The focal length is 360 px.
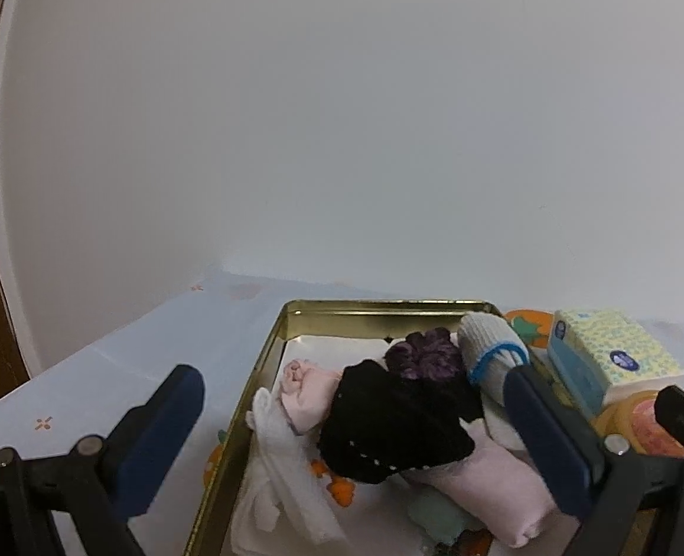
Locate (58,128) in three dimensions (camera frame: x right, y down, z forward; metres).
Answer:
(-0.638, -0.320, 0.564)

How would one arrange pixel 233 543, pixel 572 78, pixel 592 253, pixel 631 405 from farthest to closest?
pixel 592 253
pixel 572 78
pixel 631 405
pixel 233 543

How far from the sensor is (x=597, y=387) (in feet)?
0.669

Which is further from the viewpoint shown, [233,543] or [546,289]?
[546,289]

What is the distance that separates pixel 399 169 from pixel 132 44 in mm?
501

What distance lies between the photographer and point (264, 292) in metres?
0.475

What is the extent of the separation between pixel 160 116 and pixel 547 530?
25.70 inches

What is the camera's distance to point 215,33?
15.82 inches

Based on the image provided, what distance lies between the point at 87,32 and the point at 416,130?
0.668 meters

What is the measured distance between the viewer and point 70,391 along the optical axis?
0.250 meters

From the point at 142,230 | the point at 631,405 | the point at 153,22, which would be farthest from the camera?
the point at 142,230

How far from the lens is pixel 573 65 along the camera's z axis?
0.294 m

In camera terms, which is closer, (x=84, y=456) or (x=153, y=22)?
(x=84, y=456)

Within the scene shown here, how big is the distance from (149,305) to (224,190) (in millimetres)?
310

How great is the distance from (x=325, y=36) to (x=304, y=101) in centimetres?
8.9

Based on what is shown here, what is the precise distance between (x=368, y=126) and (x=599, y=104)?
0.285 meters

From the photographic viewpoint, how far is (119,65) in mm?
460

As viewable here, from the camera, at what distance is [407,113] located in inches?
15.09

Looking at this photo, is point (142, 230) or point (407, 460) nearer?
point (407, 460)

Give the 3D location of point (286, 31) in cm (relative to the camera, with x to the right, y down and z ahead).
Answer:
(-7.4, -31.3, 38.0)

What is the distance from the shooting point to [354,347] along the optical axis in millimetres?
328

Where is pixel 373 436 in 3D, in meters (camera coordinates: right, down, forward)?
(0.014, 0.072, 0.152)

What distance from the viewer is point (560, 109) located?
1.055 ft
